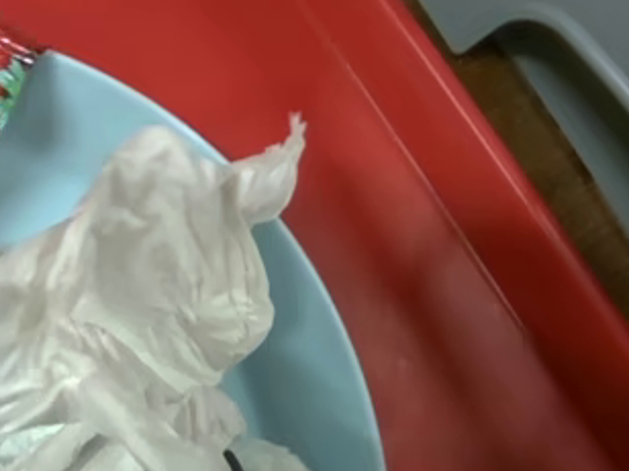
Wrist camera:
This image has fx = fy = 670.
* **foreground pick, the spot at pixel (472, 131) vs the spot at pixel (197, 276):** spot at pixel (197, 276)
* **the spot at pixel (213, 455) z-depth (mm):** 86
* **measured distance the spot at pixel (213, 455) to the spot at pixel (472, 131) (mm):** 118
* **range the spot at pixel (64, 213) to the spot at pixel (472, 58) (mm):** 126
* **range to the spot at pixel (45, 437) (mm):** 98
* **depth reading for the spot at pixel (493, 180) (mm):** 176
* **the spot at pixel (472, 58) depth value (mm):** 200
